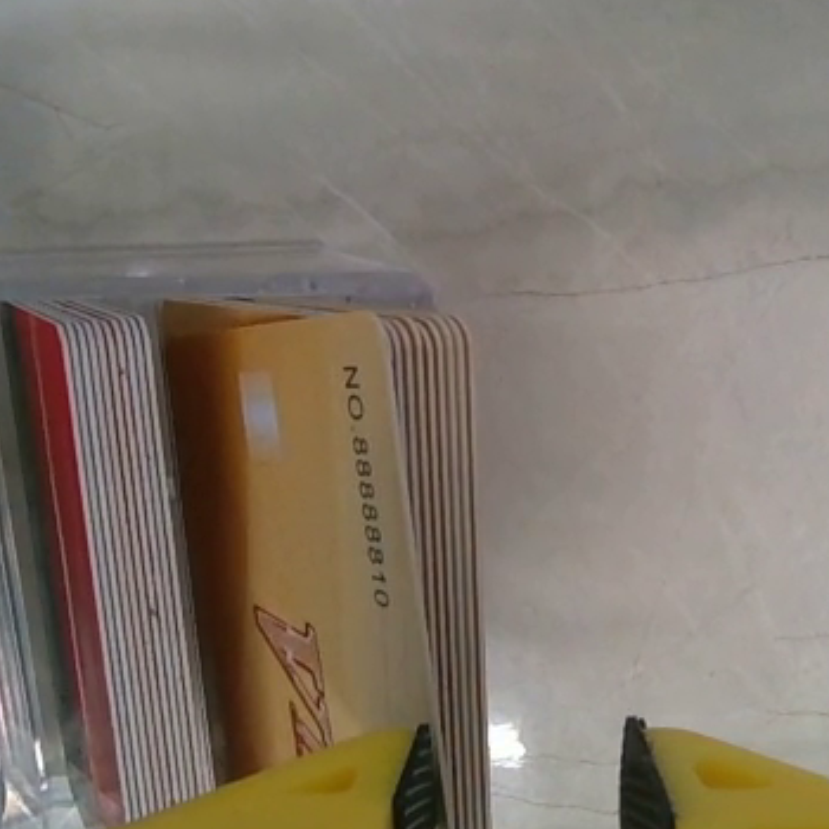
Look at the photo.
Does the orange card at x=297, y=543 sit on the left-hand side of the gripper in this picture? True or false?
True
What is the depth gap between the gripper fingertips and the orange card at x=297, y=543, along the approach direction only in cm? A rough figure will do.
2
